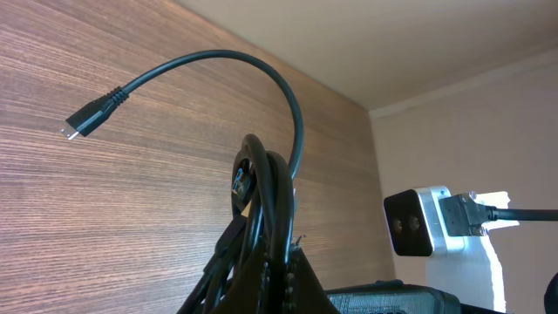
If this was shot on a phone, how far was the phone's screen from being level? ~50°
